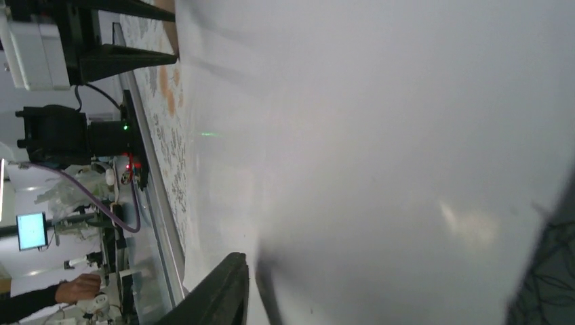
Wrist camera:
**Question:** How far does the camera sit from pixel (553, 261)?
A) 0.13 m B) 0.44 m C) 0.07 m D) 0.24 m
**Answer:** C)

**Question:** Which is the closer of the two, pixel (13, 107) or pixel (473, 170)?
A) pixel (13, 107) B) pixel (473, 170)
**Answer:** B)

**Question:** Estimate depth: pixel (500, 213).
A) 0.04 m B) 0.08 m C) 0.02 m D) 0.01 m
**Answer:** B)

